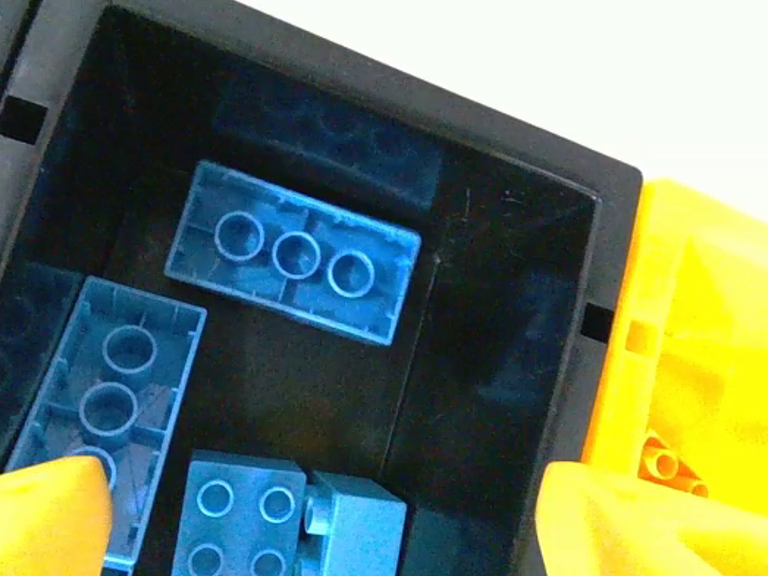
1. Is the blue lego located at x=256, y=241 positioned less than 0.06 m from the arm's fingertips?
(A) Yes (B) No
(B) No
